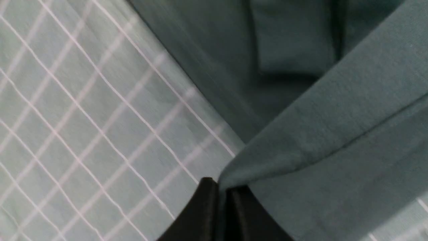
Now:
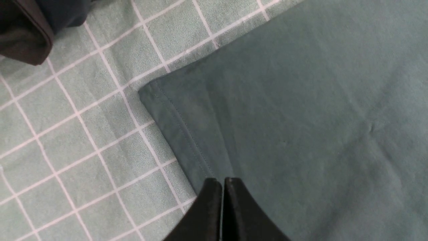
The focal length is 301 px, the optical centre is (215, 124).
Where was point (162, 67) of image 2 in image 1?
out of view
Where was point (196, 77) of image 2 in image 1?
out of view
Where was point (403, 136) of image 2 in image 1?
out of view
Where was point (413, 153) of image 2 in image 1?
out of view
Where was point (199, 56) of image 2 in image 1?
out of view
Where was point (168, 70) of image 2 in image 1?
out of view
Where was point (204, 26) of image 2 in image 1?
out of view
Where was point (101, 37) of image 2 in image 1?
out of view
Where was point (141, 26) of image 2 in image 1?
out of view
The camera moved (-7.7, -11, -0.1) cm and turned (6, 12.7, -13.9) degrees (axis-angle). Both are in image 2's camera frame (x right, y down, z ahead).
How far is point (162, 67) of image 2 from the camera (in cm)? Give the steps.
Same point in image 1: out of view, so can't triangulate
Depth ≈ 27.1 cm
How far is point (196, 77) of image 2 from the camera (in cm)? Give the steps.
Same point in image 1: out of view, so can't triangulate
Depth ≈ 26.5 cm
